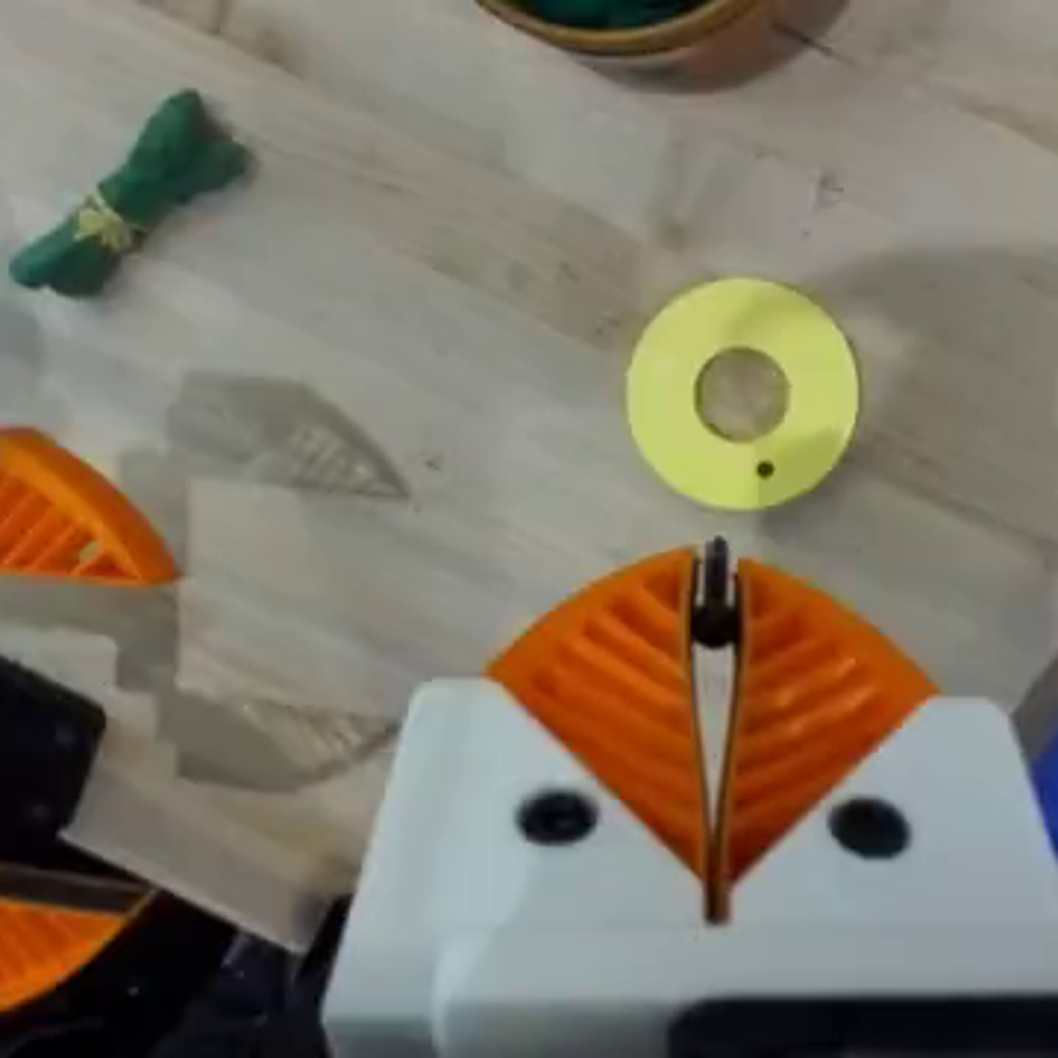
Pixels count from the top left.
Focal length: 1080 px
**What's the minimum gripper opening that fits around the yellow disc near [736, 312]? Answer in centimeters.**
9 centimeters

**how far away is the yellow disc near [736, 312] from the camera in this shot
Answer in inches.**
16 inches

